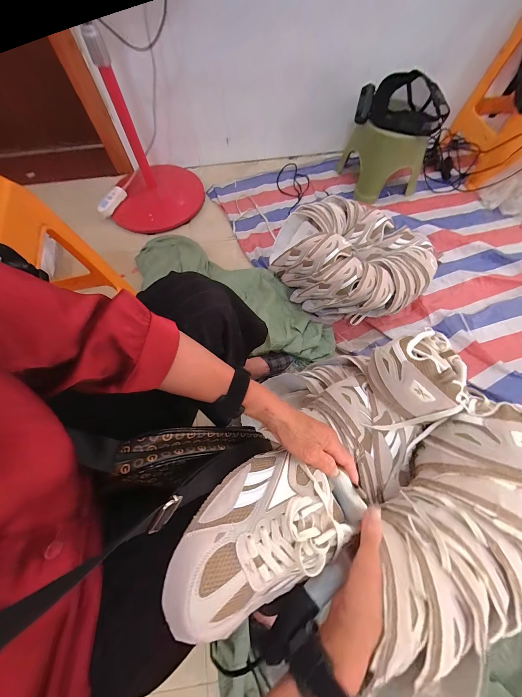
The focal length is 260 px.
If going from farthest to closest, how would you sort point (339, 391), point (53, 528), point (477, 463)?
point (339, 391) > point (477, 463) > point (53, 528)

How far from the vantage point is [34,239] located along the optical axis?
57.5 cm

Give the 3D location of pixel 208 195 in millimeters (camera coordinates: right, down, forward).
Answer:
(-267, -772, 1311)

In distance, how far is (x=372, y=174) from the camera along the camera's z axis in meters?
1.083

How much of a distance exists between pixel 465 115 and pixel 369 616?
67.32 inches

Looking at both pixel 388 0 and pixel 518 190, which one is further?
pixel 518 190

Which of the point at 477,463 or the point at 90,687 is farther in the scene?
the point at 477,463

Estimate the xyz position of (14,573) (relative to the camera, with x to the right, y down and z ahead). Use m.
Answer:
(-0.163, 0.148, 0.171)

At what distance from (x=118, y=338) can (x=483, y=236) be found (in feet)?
4.376

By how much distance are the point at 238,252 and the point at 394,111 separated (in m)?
0.741

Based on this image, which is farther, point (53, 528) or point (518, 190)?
point (518, 190)

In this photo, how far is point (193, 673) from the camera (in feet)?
1.786

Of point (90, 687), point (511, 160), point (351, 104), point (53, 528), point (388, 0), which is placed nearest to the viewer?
point (53, 528)

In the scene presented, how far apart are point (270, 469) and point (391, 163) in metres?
1.223

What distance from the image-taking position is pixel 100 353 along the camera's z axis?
0.271 m

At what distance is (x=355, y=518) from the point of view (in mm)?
336

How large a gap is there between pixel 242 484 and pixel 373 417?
0.245m

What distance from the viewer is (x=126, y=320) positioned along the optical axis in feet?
0.919

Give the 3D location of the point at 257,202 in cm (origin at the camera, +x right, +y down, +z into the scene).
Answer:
(-1.6, -74.2, 131.6)

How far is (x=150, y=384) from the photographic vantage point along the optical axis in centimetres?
30.5

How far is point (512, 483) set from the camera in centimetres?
33.8

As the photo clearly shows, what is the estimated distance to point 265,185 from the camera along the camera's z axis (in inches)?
51.46

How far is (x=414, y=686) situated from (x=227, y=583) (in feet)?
0.709
